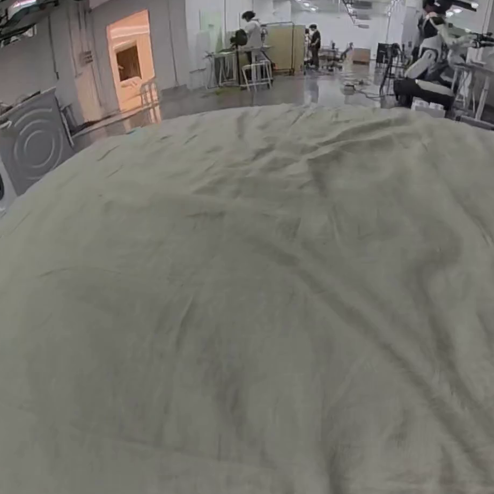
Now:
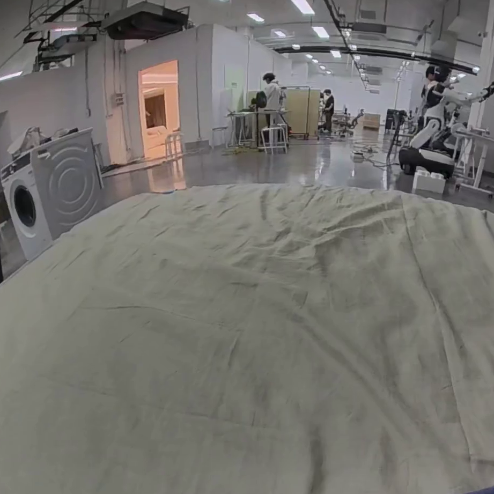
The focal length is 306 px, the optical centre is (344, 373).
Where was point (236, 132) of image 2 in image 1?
[216, 72]
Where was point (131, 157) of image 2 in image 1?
[105, 112]
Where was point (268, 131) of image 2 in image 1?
[251, 68]
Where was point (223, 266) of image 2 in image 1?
[181, 196]
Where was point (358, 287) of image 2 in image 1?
[373, 210]
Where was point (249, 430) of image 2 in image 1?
[213, 469]
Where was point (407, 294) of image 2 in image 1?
[444, 221]
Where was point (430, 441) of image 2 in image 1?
out of view
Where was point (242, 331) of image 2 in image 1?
[200, 285]
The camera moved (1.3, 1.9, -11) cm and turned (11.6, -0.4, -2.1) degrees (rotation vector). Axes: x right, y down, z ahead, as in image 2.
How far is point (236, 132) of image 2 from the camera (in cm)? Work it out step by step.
In image 1: (216, 72)
Lens distortion: too large to triangulate
Estimated depth ≈ 466.3 cm
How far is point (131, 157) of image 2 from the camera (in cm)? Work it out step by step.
In image 1: (105, 112)
Lens distortion: too large to triangulate
Estimated depth ≈ 449.7 cm
